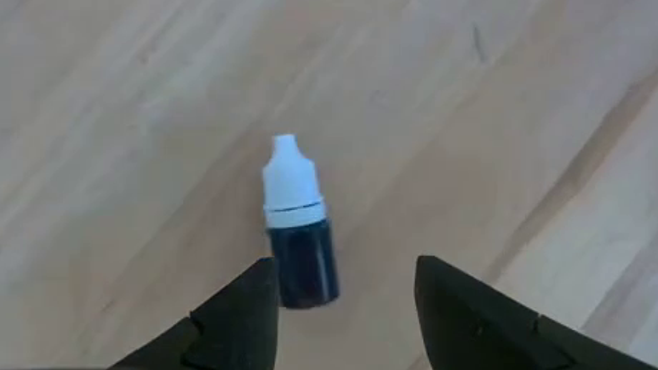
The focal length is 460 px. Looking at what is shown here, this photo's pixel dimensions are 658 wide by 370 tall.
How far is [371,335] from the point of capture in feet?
0.503

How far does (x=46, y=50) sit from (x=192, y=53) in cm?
3.8

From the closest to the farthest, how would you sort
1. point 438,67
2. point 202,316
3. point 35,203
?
point 202,316 → point 35,203 → point 438,67

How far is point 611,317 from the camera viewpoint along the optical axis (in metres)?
0.182

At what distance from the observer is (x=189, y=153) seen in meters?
0.132

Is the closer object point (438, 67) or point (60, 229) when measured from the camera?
point (60, 229)

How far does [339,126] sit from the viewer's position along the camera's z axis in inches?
5.70

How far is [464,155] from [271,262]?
0.282ft

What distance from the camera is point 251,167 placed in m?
0.138

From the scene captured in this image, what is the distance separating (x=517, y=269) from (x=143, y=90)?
0.138 m

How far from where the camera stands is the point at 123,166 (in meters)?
0.127

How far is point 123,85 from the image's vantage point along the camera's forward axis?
0.126m

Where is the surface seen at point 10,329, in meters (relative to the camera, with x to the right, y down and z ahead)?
(-0.088, 0.040, 0.121)

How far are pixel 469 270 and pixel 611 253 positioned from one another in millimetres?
61

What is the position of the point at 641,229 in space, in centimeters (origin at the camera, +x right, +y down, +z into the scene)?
(11.9, 1.7, 18.3)

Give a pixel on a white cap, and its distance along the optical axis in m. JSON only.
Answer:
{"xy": [292, 183], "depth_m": 0.128}

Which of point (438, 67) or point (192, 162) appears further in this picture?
point (438, 67)

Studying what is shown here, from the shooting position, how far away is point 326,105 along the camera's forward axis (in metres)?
0.143
